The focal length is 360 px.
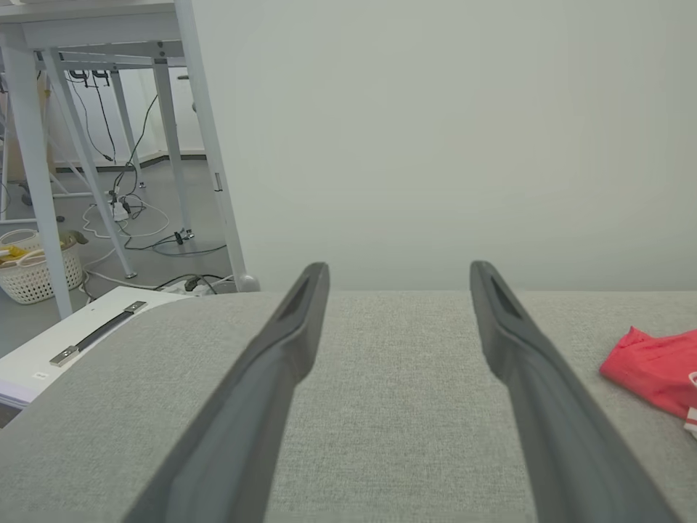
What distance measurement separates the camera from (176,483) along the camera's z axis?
54 millimetres

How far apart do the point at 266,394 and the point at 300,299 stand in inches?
1.05

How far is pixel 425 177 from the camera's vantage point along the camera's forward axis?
1.935 feet

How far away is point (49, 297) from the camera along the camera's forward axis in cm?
121.4

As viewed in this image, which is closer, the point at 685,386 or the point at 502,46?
the point at 685,386

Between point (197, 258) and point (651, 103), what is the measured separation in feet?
4.718

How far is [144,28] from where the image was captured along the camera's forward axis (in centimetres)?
67.1

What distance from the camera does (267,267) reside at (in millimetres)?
744

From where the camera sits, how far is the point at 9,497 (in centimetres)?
25.8

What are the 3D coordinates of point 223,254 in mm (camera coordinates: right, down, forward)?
(-490, -29, 1459)

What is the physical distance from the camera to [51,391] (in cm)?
36.4

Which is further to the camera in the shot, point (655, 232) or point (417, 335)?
point (655, 232)

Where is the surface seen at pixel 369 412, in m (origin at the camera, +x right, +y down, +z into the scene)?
(0.017, 0.119, 0.281)

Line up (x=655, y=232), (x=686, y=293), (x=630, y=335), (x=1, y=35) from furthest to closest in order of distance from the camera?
(x=1, y=35) → (x=655, y=232) → (x=686, y=293) → (x=630, y=335)

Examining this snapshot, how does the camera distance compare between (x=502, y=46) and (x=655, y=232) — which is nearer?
(x=502, y=46)

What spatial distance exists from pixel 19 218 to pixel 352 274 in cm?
213.8

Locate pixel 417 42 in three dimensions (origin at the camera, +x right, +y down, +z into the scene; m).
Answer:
(0.101, -0.321, 0.496)

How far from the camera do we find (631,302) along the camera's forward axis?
15.39 inches

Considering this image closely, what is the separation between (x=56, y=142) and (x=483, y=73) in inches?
123.40

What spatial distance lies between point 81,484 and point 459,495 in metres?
0.259

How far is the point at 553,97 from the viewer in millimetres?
494

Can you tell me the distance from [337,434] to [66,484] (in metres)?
0.191

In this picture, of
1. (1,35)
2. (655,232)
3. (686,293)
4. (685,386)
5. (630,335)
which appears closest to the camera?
(685,386)
